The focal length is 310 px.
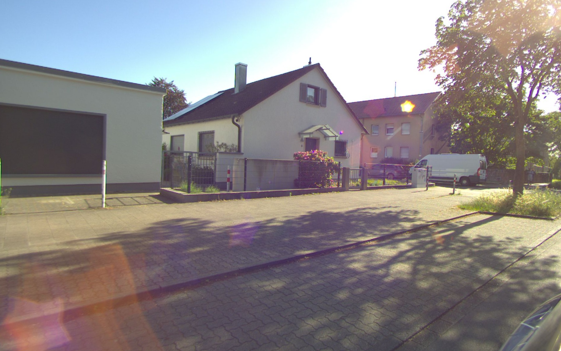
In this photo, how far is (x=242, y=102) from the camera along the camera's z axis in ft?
48.4

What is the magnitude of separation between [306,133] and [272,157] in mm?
2500

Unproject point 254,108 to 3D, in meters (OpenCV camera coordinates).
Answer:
(-1.16, -2.86, 13.66)

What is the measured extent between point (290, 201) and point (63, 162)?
22.8 feet

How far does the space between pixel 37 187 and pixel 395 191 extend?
13104 millimetres

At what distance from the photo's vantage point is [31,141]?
8.83 m

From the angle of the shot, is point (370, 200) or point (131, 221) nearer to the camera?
point (131, 221)

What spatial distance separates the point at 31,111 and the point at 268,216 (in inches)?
292

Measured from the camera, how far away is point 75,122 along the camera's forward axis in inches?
374

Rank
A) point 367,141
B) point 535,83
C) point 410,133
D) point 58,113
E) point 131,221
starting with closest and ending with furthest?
point 131,221, point 58,113, point 535,83, point 410,133, point 367,141

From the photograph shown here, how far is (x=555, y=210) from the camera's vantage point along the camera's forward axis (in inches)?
389

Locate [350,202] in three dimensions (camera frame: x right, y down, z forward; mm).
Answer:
(2351, 852, 10440)

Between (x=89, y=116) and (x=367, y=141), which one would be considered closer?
(x=89, y=116)

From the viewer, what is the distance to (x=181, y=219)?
6.66 meters

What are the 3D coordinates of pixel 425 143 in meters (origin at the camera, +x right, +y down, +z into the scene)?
(16.34, -3.49, 34.90)

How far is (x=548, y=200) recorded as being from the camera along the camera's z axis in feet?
33.1

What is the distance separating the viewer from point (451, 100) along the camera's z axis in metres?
12.4

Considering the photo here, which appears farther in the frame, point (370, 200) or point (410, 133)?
point (410, 133)

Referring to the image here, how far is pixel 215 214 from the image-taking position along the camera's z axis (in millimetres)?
7324

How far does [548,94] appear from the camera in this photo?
37.0 ft

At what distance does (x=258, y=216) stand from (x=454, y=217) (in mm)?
5386

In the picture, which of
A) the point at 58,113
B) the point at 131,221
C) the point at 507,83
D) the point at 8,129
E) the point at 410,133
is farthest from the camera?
the point at 410,133

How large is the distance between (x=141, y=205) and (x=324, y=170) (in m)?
7.45
